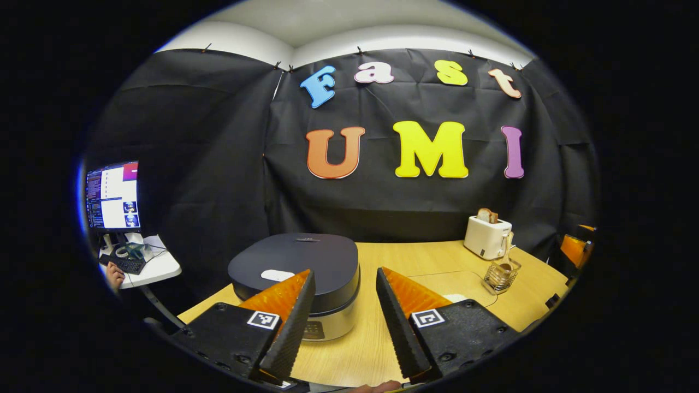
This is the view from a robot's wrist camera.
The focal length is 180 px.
From the camera's point of view, is the white button at (x=277, y=275) or the rice cooker at (x=295, y=262) farther away?

The rice cooker

Tell me which of the white toaster at (x=487, y=237) and the spot at pixel (x=361, y=179) sits nearer to the lens.

The white toaster at (x=487, y=237)

Let me know the depth of the spot at pixel (x=359, y=316).

28.8 centimeters

